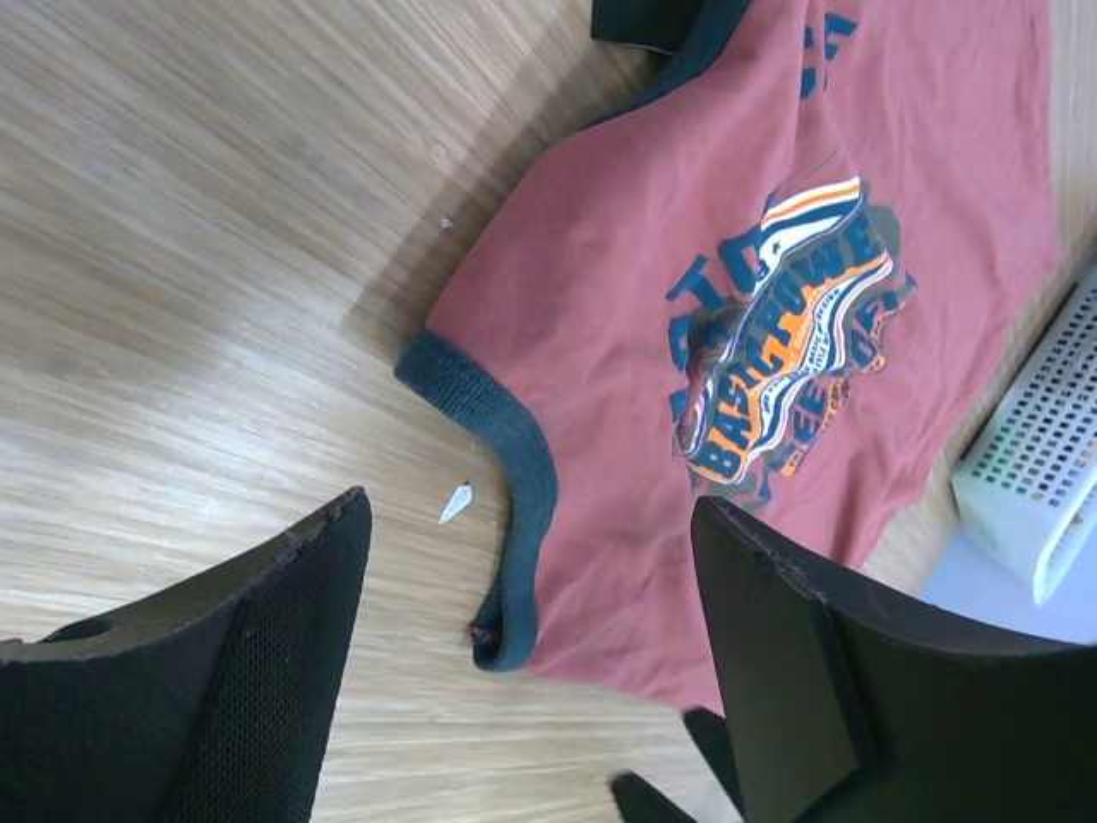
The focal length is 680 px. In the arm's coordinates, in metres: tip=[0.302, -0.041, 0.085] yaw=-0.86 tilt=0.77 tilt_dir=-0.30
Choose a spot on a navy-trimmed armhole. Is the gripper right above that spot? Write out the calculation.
Navy-trimmed armhole: pixel (436, 369)
Spot straight below the gripper: (377, 385)
Gap right in the image ≈ 0.007 m
Gap up in the image ≈ 0.011 m
Image right, in the arm's axes = (cos(yaw), sin(yaw)) = (cos(-0.86), sin(-0.86)) = (0.652, -0.758)
Image up, in the arm's axes = (-sin(yaw), cos(yaw)) = (0.758, 0.652)
Move = gap right · image right + gap up · image up = 0.007 · (0.652, -0.758) + 0.011 · (0.758, 0.652) = (0.013, 0.002) m
Goal = tip + move = (0.302, -0.041) + (0.013, 0.002) = (0.315, -0.039) m
Distance to move = √(0.013² + 0.002²) = 0.013 m
Lined up (within 0.02 m)? 0.013 < 0.02, so yes
